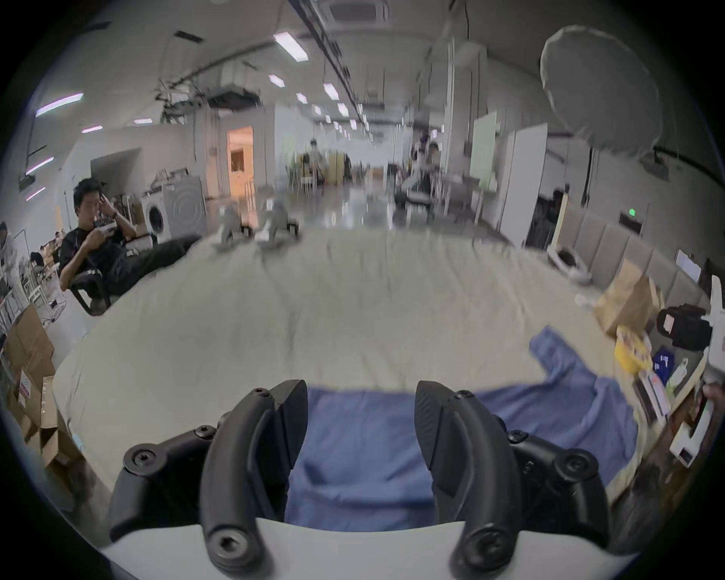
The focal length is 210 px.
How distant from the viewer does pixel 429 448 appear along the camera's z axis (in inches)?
3.24

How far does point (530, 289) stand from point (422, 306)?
0.465 metres

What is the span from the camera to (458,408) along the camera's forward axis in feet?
0.241

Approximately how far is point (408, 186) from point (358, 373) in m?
4.034

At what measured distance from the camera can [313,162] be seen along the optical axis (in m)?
5.210

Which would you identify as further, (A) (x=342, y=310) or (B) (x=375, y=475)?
(A) (x=342, y=310)

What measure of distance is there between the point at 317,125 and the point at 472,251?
23.310ft

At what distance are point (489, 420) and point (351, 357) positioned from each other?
1.039ft

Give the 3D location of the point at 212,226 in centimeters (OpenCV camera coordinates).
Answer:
(-249.7, -107.6, 291.5)

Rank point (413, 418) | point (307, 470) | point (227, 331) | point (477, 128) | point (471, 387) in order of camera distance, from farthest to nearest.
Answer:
point (477, 128) > point (227, 331) > point (471, 387) > point (413, 418) > point (307, 470)

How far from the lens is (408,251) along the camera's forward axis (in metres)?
0.798

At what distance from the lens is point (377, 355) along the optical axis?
37.0 cm

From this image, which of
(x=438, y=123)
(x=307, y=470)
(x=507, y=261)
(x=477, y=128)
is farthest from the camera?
(x=438, y=123)

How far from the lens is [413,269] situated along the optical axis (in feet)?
2.205

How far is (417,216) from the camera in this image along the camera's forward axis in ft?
10.712

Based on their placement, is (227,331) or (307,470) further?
(227,331)

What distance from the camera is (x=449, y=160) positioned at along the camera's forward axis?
14.914ft

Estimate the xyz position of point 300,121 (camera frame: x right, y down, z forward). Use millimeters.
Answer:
(-1979, -5457, 5281)

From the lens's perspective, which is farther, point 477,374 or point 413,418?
point 477,374

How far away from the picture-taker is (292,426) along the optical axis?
8.5 centimetres

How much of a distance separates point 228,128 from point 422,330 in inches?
318.80

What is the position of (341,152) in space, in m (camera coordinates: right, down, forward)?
(-0.659, -4.267, 5.714)

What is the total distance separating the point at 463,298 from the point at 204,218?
2.735m
